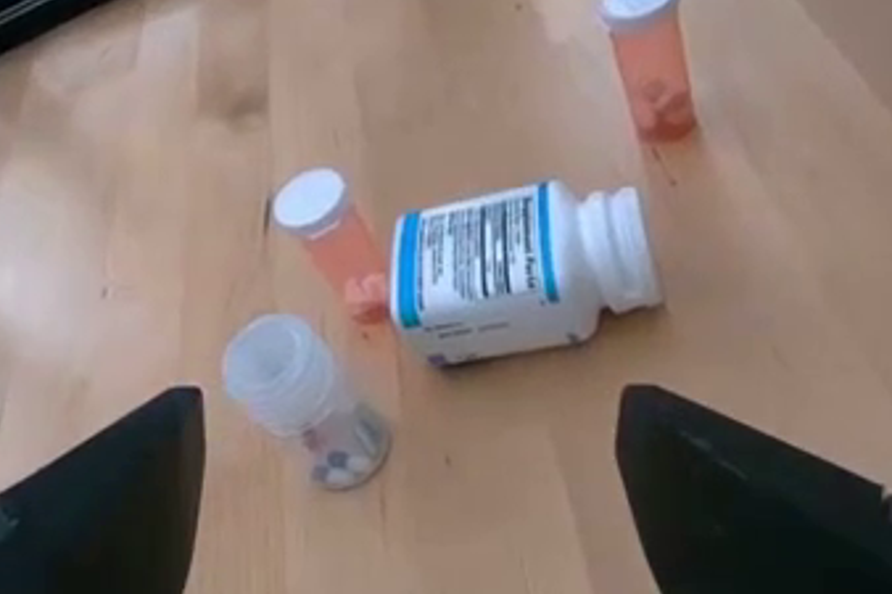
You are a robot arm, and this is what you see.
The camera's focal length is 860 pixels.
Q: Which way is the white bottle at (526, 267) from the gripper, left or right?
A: right
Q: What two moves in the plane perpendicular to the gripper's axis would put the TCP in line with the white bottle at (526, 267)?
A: right by 0.044 meters; down by 0.033 meters
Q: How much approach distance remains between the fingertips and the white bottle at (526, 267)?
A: approx. 0.155 meters
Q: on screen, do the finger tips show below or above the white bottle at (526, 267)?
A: below
